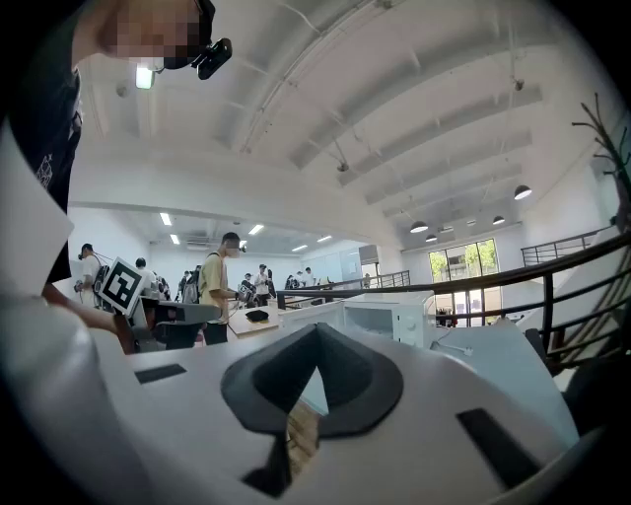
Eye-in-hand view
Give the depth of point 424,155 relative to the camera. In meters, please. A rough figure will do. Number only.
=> 2.74
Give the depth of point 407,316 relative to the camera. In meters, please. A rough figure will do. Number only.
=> 0.50
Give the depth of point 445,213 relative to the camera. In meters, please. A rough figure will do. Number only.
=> 4.51
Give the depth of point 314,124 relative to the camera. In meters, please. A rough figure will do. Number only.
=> 2.12
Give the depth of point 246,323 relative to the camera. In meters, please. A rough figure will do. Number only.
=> 1.37
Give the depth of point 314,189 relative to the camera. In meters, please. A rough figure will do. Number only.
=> 3.30
